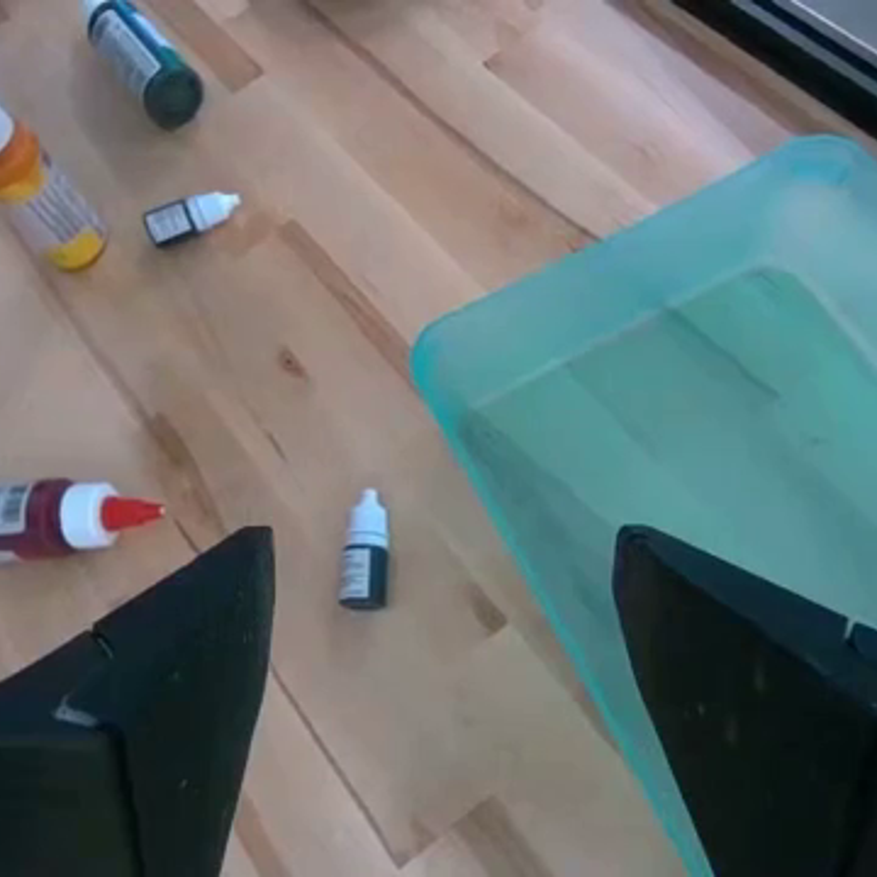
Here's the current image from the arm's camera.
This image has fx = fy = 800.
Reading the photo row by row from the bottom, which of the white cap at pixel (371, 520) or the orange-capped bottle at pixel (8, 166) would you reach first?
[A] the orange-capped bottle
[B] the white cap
[B]
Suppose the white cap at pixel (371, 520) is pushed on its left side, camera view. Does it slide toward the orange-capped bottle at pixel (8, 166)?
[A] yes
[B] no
[B]
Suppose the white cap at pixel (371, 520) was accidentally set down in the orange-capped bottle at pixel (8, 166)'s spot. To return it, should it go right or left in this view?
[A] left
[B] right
[B]
